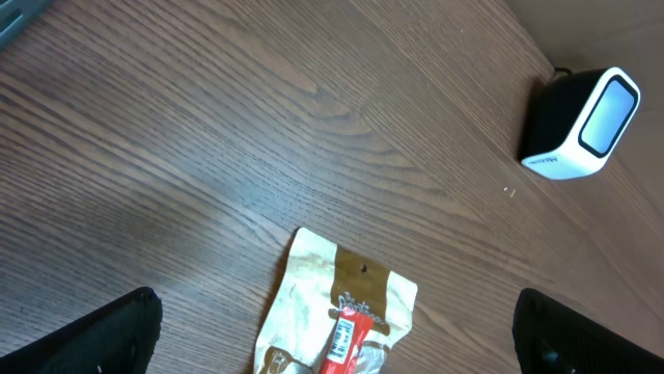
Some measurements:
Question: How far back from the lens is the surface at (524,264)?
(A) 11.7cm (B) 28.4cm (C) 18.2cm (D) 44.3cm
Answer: (D)

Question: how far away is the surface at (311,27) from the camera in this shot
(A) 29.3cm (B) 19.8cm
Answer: (A)

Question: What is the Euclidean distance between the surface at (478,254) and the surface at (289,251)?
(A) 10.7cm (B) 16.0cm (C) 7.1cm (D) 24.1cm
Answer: (D)

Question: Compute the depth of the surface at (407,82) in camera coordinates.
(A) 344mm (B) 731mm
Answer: (A)

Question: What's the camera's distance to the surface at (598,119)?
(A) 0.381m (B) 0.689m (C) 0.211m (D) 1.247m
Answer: (A)

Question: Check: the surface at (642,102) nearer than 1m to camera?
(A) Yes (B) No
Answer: (A)

